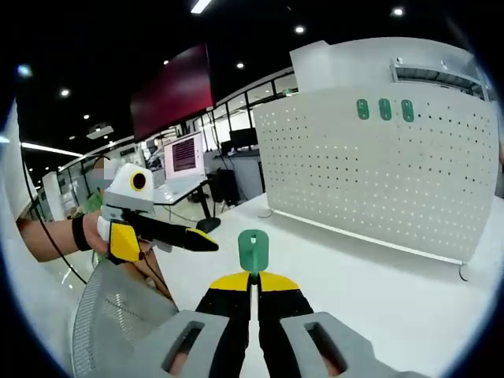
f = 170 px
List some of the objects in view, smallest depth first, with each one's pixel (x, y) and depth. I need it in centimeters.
large display screen: [182, 89], 57.2 cm
large display screen: [183, 157], 82.1 cm
black computer monitor: [226, 146], 290.2 cm
black computer monitor: [246, 137], 293.2 cm

